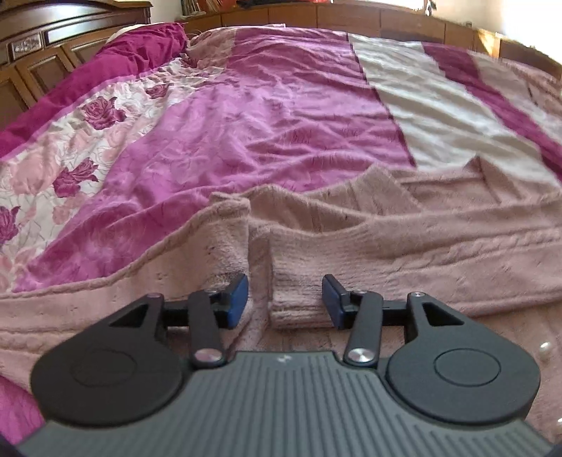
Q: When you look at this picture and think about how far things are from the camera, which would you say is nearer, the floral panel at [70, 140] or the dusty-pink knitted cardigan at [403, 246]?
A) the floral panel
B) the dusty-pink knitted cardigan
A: B
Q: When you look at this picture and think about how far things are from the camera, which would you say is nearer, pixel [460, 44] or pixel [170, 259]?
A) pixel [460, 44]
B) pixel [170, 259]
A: B
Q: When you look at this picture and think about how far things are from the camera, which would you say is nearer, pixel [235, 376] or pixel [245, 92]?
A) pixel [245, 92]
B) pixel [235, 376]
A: B
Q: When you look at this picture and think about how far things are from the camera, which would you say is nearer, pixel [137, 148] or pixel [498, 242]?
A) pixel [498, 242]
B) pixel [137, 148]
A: A
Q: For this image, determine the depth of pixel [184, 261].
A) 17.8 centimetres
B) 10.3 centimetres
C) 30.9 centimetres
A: A
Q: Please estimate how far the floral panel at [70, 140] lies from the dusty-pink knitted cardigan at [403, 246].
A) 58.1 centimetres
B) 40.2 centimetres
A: A
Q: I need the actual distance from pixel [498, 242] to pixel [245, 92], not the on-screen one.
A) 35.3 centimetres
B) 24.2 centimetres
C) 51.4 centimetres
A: C
